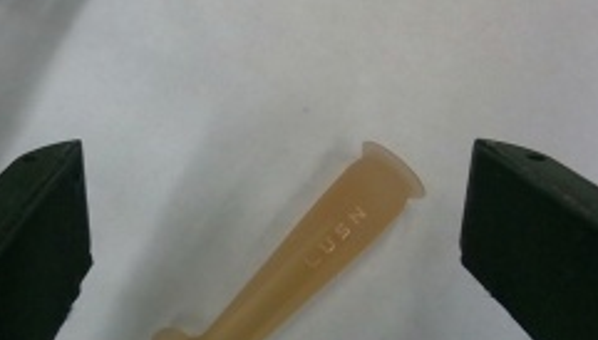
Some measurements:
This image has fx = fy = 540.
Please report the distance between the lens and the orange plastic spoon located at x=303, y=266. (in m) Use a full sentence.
The orange plastic spoon located at x=303, y=266 appears at a camera distance of 0.143 metres.

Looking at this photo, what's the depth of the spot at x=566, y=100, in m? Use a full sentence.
The estimated depth of the spot at x=566, y=100 from the camera is 0.170 metres.

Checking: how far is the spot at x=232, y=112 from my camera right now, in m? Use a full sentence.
The distance between the lens and the spot at x=232, y=112 is 0.152 metres.

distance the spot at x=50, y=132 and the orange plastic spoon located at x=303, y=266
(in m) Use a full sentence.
Measured in 3D, the distance from the spot at x=50, y=132 to the orange plastic spoon located at x=303, y=266 is 0.078 metres.

